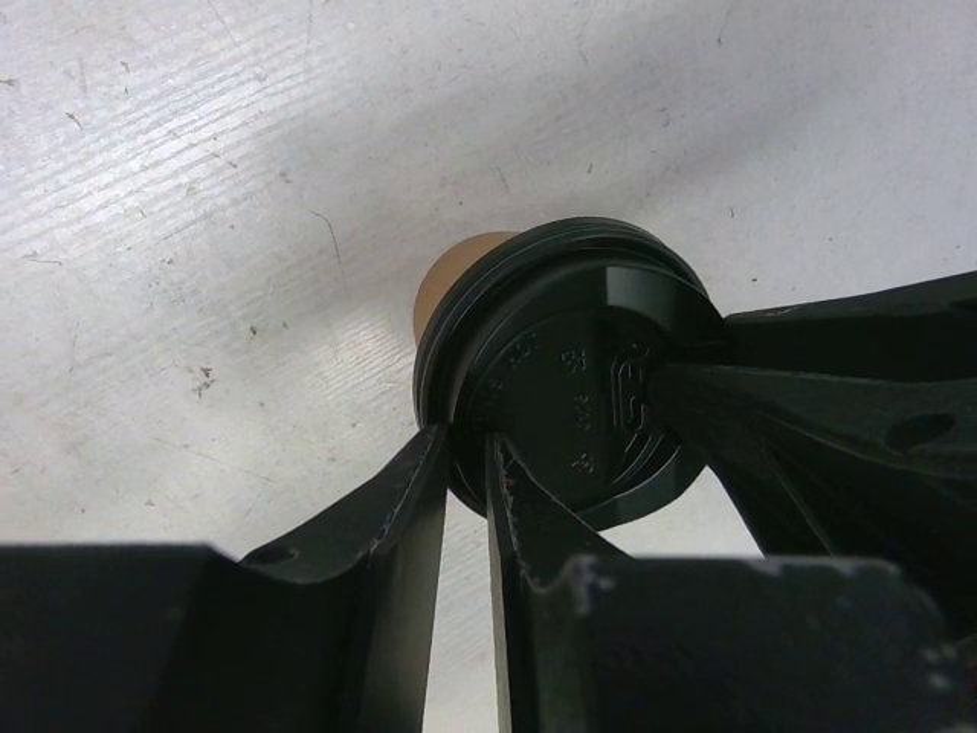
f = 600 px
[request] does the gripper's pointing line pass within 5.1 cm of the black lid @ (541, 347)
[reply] Yep.
